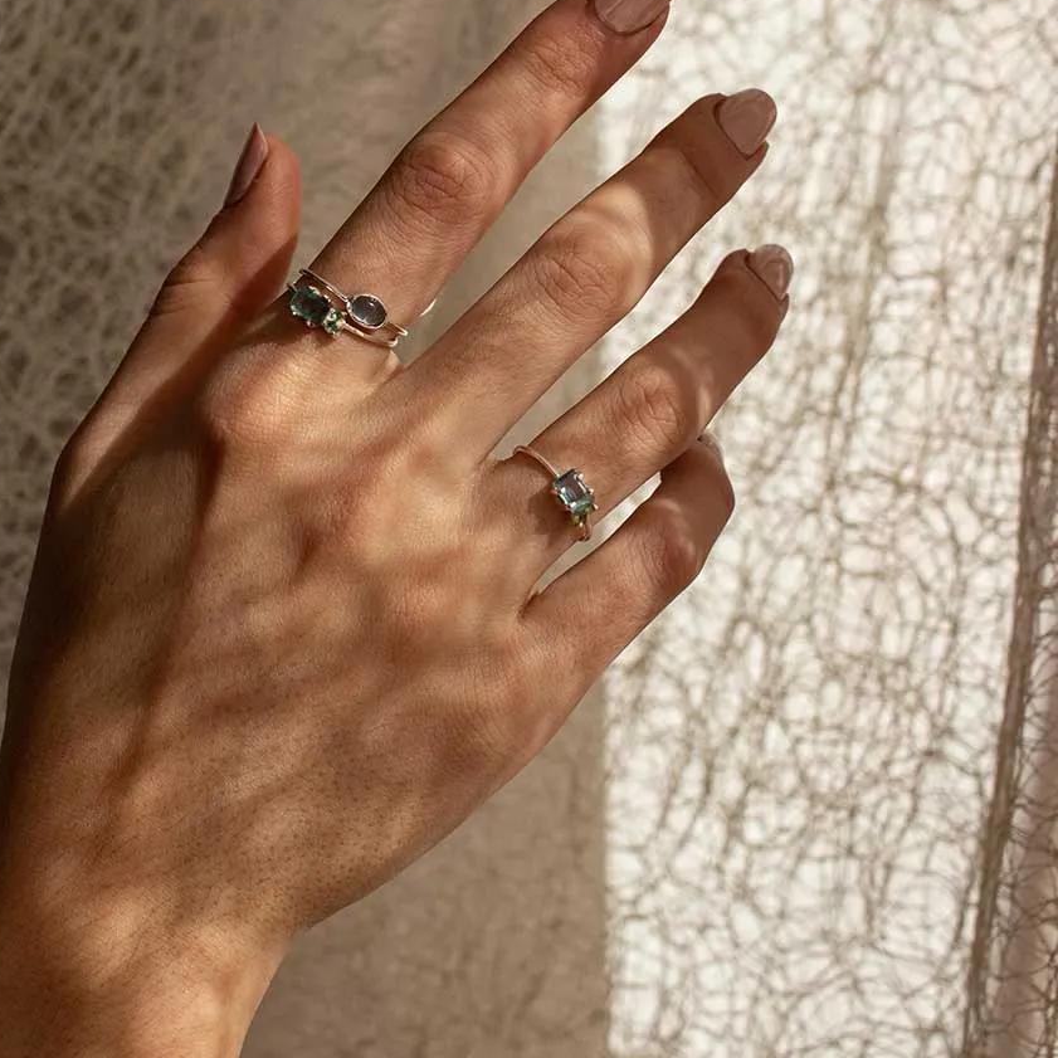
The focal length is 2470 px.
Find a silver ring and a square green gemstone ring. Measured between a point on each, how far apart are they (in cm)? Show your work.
Silver ring: pixel (344, 311), depth ~ 37.4 cm
Square green gemstone ring: pixel (567, 492), depth ~ 37.5 cm
Difference across the image ~ 4.4 cm
Depth difference = 37.5 - 37.4 = 0.1 cm
Distance = sqrt(difference across the image**2 + depth difference**2) = sqrt(4.4**2 + 0.1**2) = 4.4 cm
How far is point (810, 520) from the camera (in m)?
0.41
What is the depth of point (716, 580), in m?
0.42
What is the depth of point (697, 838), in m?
0.41
